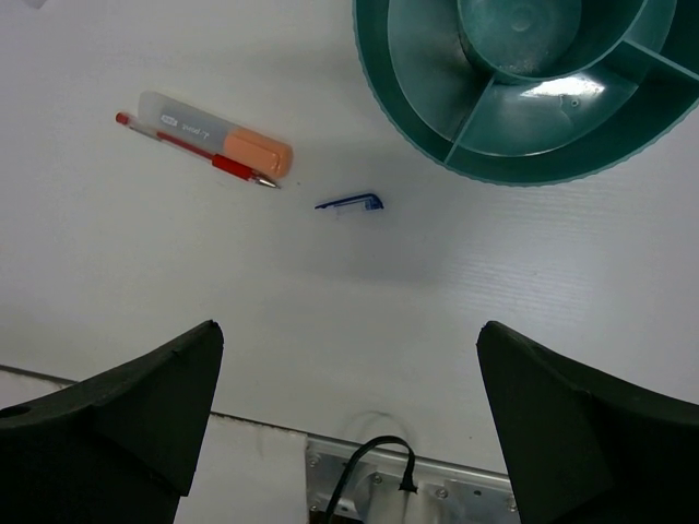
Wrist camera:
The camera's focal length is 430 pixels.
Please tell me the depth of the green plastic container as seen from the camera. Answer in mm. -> Roughly 238 mm from the viewpoint.
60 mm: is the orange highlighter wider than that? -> No.
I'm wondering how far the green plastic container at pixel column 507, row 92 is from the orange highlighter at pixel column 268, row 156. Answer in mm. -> I get 160 mm.
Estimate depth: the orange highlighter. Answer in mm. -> Somewhere near 300 mm.
